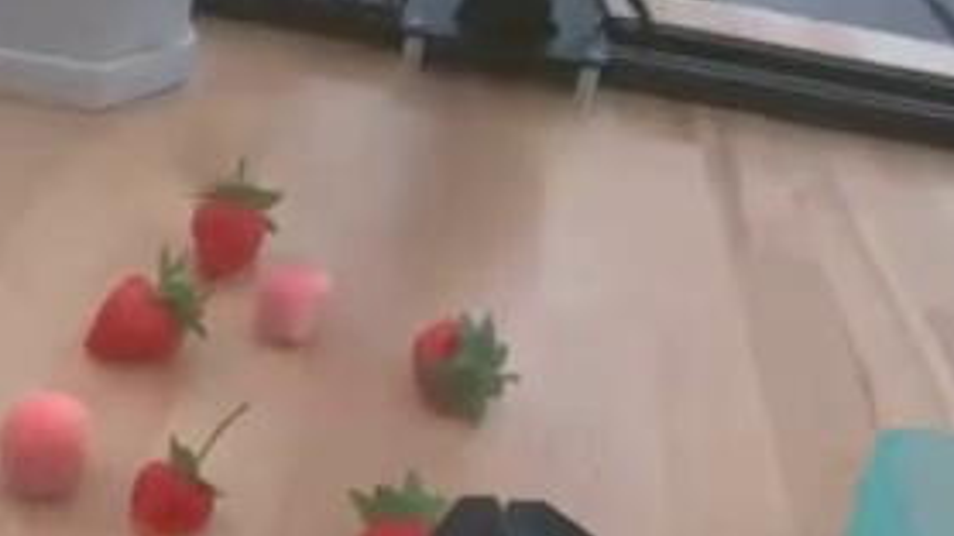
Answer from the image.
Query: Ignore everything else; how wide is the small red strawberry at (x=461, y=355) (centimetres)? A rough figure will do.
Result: 4 centimetres
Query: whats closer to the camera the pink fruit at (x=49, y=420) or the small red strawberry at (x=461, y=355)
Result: the pink fruit
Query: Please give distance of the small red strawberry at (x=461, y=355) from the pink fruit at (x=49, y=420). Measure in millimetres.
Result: 154 millimetres
